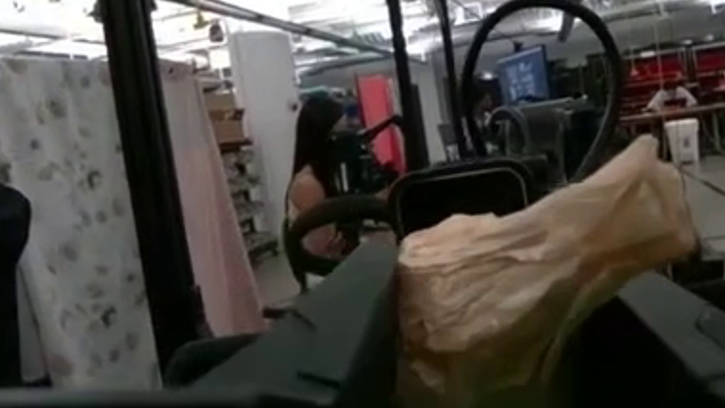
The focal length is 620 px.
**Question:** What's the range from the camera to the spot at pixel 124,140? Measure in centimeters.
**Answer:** 57.2 cm

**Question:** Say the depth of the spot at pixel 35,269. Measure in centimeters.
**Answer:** 268.8 cm

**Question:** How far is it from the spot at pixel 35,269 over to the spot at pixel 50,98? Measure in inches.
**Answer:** 30.4 in

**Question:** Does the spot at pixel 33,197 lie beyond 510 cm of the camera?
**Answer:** No

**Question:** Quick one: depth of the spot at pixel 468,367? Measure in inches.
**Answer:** 3.4 in

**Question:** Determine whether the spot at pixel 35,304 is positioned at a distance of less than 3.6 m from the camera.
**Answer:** Yes

